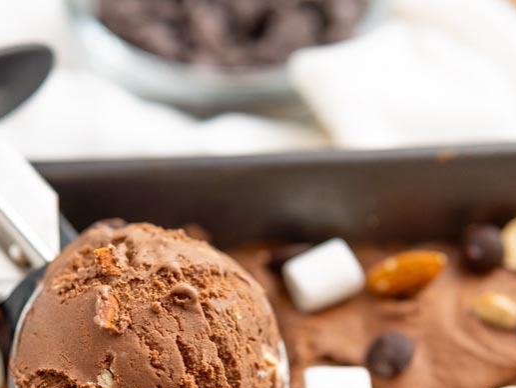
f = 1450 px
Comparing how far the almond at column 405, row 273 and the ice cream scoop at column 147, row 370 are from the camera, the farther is the almond.
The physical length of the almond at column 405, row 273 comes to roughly 2 cm.
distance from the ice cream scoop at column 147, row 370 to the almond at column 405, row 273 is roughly 8 cm
